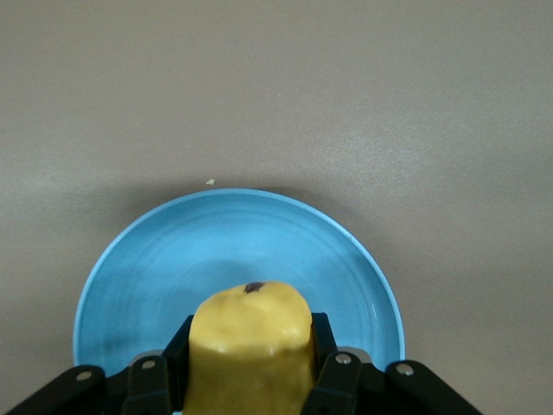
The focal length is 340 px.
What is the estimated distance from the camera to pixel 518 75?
7.87 inches

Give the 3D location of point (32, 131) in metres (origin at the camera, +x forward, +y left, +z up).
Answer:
(0.217, 0.161, 0.051)

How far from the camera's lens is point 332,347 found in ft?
0.408

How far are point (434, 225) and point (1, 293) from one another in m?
0.291

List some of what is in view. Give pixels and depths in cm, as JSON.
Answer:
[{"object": "plate", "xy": [173, 259], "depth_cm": 21.1}, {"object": "potato", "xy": [251, 345], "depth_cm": 12.3}]

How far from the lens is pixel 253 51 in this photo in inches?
8.14

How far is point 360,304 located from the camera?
20.3cm

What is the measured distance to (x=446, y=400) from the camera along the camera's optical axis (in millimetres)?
92

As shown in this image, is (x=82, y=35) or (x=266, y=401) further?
(x=82, y=35)

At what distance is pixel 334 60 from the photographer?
20.5cm

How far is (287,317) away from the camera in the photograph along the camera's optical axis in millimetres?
132

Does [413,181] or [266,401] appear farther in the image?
[413,181]

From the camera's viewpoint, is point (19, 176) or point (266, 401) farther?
point (19, 176)

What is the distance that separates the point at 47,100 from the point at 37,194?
0.061 meters

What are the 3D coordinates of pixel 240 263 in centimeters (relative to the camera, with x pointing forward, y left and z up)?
(21.2, 2.4, -3.4)

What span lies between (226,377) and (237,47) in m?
0.184

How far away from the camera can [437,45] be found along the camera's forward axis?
20.1 centimetres

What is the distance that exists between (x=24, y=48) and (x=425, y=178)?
0.268m
